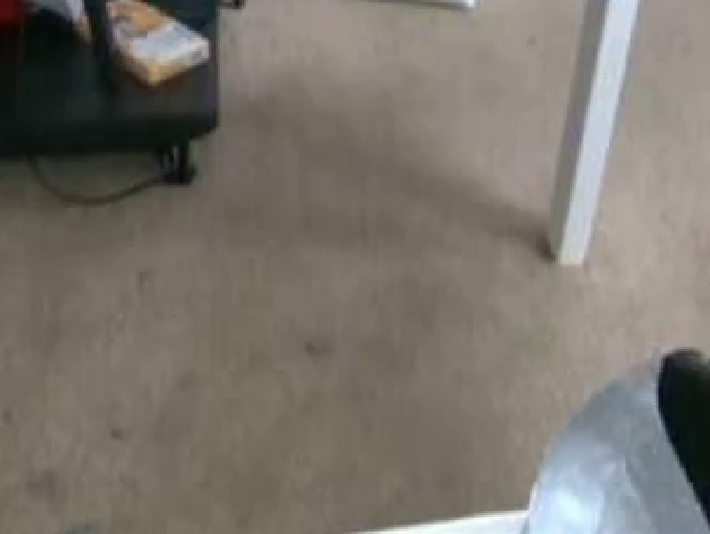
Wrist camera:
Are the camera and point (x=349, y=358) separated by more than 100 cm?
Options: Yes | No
No
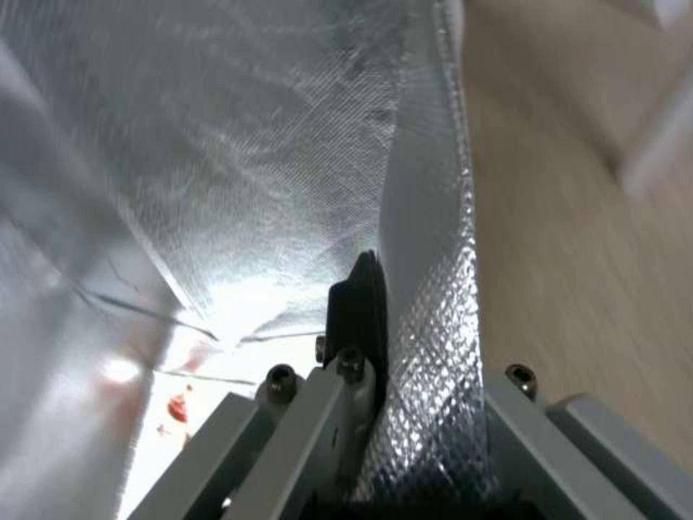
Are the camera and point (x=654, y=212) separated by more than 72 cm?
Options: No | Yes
No
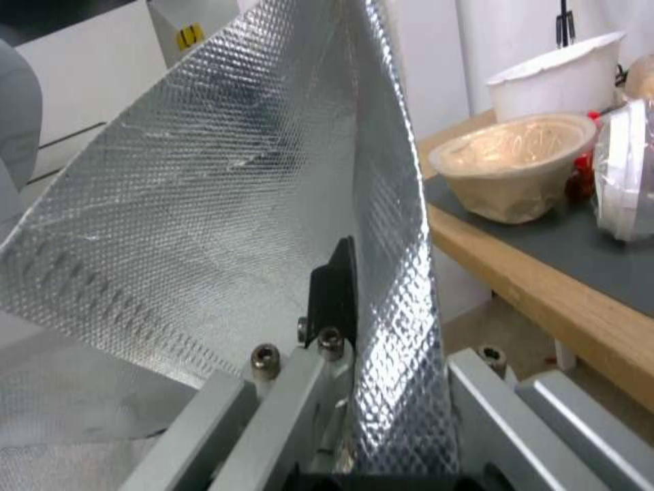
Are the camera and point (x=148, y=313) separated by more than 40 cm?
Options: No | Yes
No
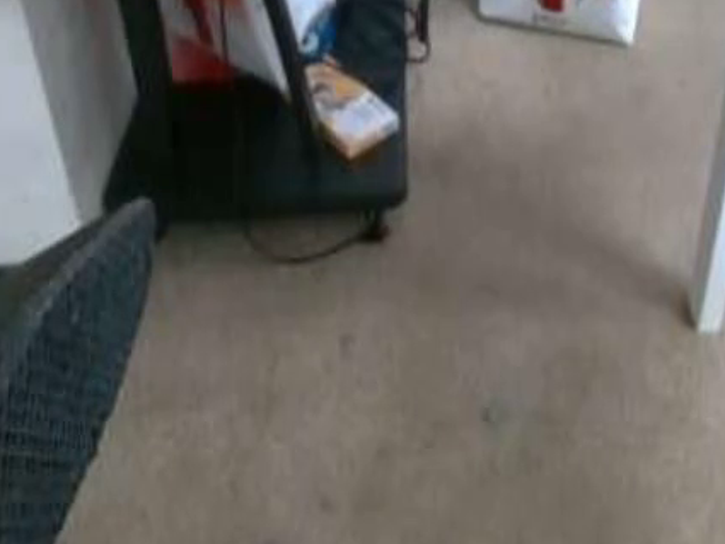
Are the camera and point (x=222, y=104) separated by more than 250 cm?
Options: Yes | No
No
